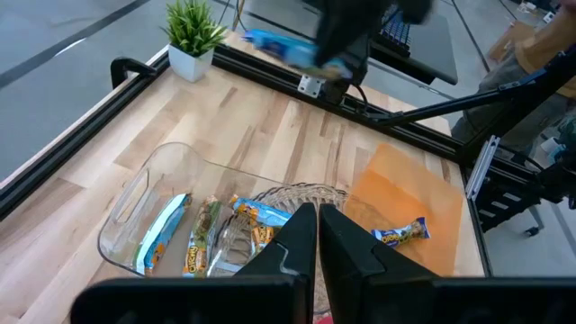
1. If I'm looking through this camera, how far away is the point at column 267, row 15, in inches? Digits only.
103.9
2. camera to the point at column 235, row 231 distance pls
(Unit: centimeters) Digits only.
43.4
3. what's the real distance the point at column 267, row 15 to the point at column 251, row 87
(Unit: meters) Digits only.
2.302
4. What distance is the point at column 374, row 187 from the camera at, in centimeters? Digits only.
58.1
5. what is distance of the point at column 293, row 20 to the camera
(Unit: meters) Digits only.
2.721
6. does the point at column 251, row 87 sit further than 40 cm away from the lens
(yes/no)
Yes.
